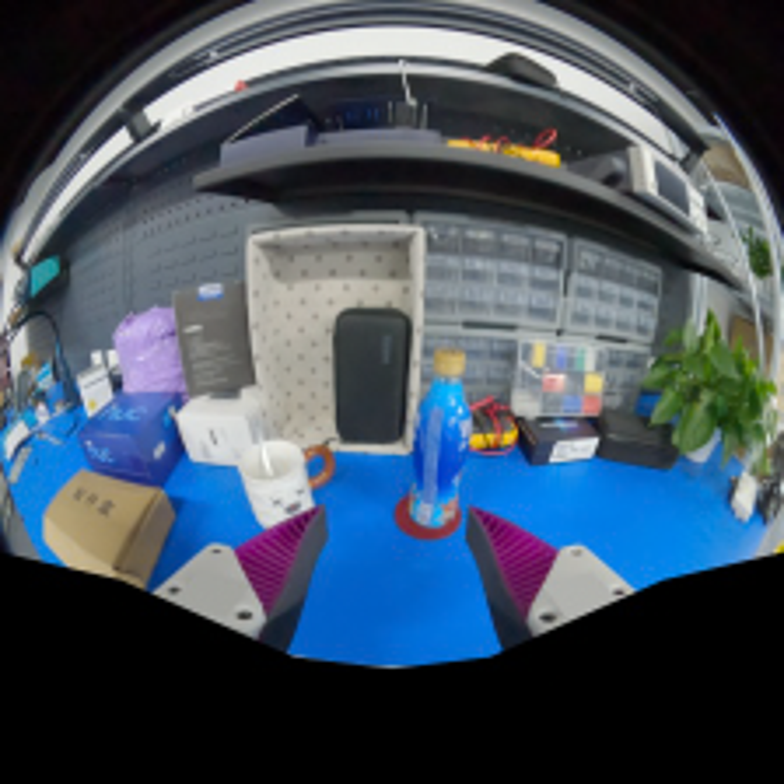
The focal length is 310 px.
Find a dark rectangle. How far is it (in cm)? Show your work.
Position in the image: (372, 372)
Opposite edges: (334, 376), (407, 376)
Size in the image = 407 - 334 = 73 px
Physical size ≈ 14.1 cm
Depth = focal length · physical size / size in the image = 310 · 14.1 / 73 = 59.9 cm
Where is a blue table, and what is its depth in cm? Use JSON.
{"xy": [393, 596], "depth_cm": 35.3}
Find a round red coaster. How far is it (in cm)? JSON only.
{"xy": [425, 533], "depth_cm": 45.5}
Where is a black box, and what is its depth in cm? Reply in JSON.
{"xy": [635, 435], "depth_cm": 54.1}
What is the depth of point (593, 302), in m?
0.620
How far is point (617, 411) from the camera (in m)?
0.644
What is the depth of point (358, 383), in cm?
58.5
